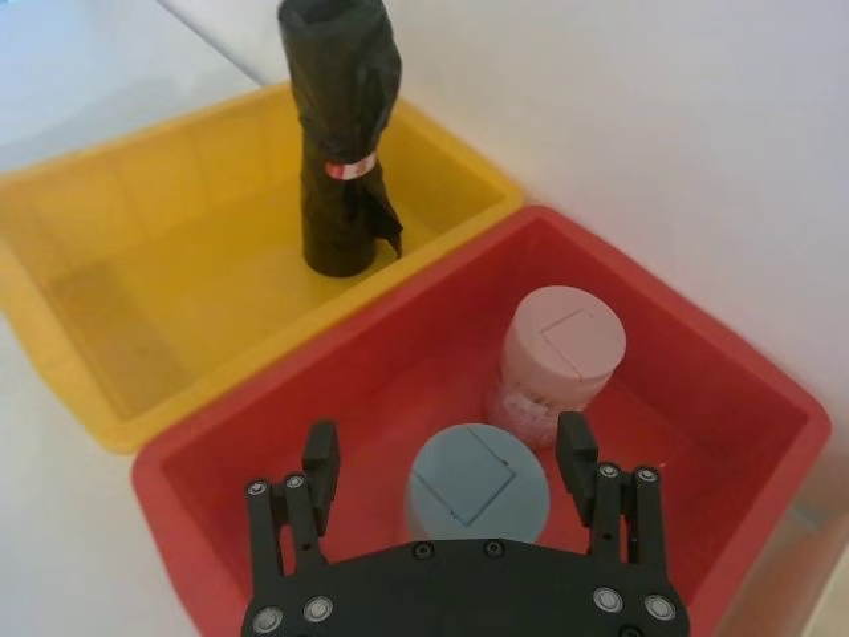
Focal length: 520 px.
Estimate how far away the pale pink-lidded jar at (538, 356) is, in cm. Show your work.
True size ≈ 4.8 cm
Endpoints: (505, 336), (599, 393)
Size in pixels = √((599 − 505)² + (393 − 336)²) = 110 px
Depth = focal length × true size ÷ size in pixels = 520 × 4.8 ÷ 110 = 22.7 cm
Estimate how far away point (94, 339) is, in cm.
28.8
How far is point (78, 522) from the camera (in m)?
0.236
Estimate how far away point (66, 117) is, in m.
0.403
